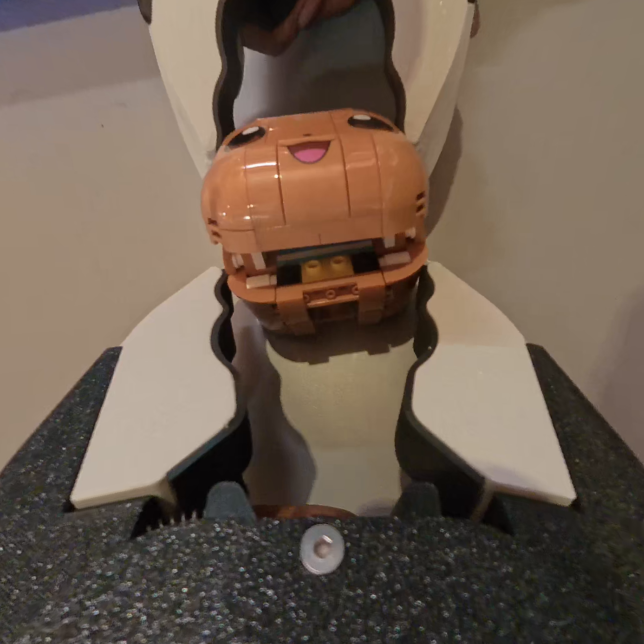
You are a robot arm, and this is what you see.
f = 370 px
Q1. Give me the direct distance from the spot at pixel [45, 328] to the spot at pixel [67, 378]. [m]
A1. 0.027 meters

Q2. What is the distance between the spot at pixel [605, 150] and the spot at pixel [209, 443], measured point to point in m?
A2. 0.198 meters

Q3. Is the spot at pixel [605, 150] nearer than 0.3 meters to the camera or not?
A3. yes

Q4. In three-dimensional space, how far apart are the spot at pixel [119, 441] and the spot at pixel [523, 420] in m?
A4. 0.075 meters

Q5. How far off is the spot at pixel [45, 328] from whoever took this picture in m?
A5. 0.167 meters

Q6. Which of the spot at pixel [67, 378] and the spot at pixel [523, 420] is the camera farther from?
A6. the spot at pixel [67, 378]

